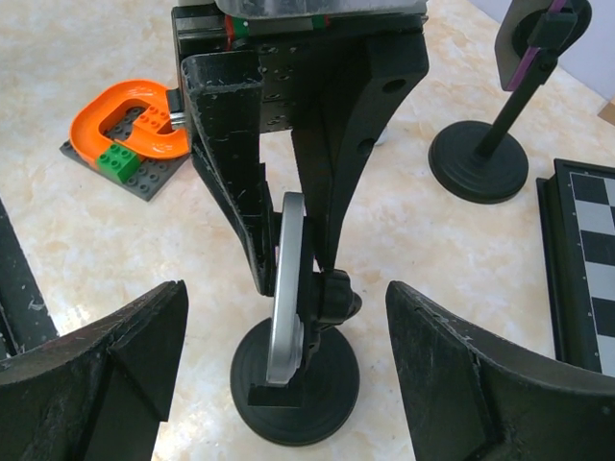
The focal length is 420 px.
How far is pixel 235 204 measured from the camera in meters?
0.160

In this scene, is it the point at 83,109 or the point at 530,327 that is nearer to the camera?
the point at 530,327

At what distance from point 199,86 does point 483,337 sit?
0.306ft

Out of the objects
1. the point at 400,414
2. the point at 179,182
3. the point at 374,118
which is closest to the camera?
the point at 374,118

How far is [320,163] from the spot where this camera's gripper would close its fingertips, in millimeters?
56

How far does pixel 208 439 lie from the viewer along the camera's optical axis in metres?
0.339

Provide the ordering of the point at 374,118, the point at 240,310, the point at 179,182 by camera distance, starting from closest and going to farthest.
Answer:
the point at 374,118 < the point at 240,310 < the point at 179,182

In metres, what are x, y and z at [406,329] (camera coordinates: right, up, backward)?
(0.029, -0.029, -0.123)

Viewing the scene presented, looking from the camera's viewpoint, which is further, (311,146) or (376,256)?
(376,256)

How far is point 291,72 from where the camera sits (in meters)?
0.136

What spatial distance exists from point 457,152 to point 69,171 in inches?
17.41

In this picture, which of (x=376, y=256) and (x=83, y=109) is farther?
(x=83, y=109)

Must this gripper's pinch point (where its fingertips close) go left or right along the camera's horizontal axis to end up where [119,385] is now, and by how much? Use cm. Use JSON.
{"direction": "left", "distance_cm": 3.3}

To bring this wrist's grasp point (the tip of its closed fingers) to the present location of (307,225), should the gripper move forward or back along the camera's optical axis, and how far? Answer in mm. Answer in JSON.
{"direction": "forward", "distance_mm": 38}

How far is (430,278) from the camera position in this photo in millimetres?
421

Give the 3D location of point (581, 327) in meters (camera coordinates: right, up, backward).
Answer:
(0.241, -0.085, -0.368)

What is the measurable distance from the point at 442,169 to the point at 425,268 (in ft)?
0.400

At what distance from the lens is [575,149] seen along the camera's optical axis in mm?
517

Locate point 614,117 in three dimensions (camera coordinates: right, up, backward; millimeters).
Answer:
(389, 143, -534)

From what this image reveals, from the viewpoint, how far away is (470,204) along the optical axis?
0.468 meters

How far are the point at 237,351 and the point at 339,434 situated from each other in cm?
11.2

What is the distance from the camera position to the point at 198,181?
0.461 meters

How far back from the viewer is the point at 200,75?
109 mm

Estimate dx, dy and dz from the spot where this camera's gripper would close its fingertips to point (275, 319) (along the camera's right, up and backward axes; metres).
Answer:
(-0.002, -0.008, 0.013)

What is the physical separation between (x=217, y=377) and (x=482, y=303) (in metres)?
0.263

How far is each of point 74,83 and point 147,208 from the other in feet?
0.742

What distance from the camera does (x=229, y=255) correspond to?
1.377 feet
